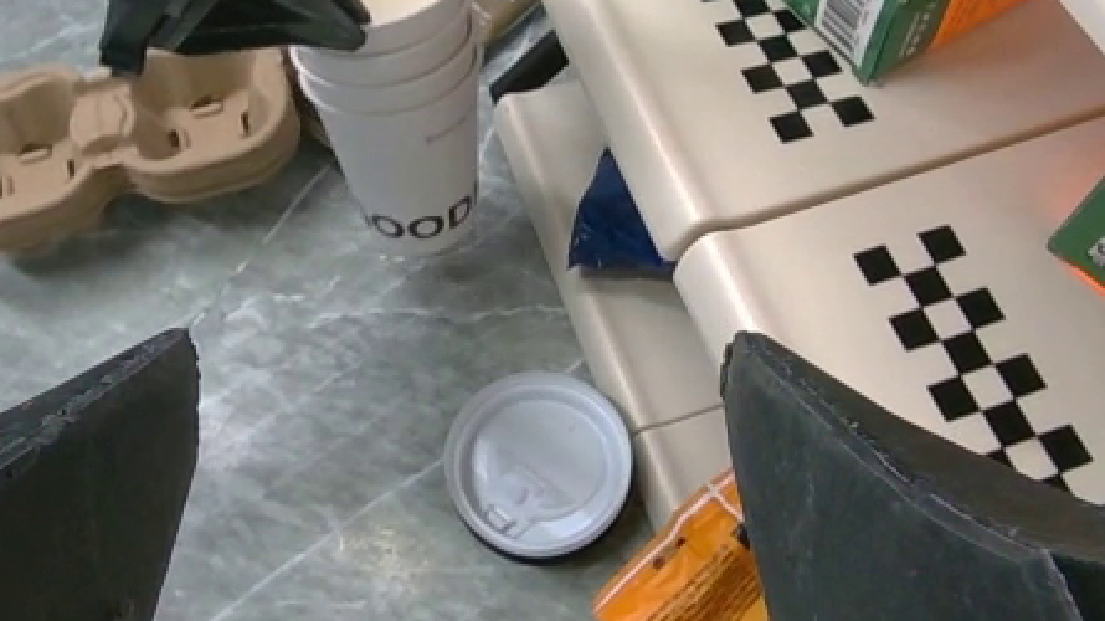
the lid physical width (millimeters) = 93
measured depth of the cup at (410, 162) (millimeters) = 459
